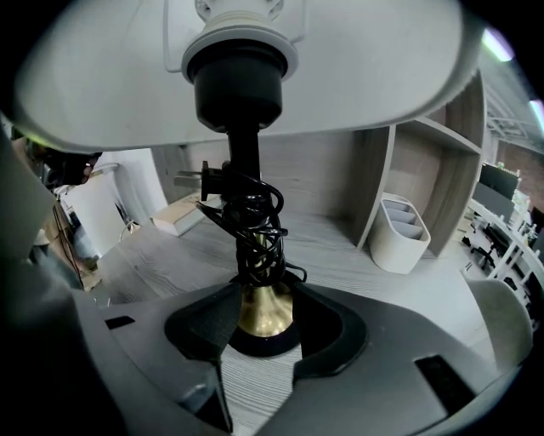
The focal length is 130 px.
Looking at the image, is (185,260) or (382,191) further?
(185,260)

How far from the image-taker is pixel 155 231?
0.35 meters

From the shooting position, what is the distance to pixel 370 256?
240 millimetres

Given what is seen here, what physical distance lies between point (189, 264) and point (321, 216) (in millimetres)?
383

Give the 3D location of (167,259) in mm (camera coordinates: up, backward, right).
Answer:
(-101, -257, -257)

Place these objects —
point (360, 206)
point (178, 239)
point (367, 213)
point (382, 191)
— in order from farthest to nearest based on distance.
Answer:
1. point (178, 239)
2. point (360, 206)
3. point (367, 213)
4. point (382, 191)

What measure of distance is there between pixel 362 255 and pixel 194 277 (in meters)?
0.36

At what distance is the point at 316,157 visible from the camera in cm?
31.4

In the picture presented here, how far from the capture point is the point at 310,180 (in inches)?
13.88

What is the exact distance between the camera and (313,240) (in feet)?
0.99

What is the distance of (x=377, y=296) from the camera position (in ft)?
0.54

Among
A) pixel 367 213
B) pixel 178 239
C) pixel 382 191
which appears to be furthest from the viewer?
pixel 178 239

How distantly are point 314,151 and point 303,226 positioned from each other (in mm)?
205

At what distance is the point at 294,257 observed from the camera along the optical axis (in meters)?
0.26

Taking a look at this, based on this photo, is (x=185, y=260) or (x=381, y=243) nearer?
(x=381, y=243)

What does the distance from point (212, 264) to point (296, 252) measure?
18.2cm

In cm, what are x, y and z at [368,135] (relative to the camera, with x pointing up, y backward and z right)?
(18.6, -22.0, 21.8)

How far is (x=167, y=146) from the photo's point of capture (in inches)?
14.27

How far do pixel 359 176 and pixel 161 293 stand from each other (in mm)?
522

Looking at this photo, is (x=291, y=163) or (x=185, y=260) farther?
(x=291, y=163)

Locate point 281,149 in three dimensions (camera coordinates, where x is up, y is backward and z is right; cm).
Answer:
(19.0, -33.1, 2.8)

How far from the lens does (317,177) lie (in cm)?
34.2

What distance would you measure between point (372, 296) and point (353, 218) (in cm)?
22.4
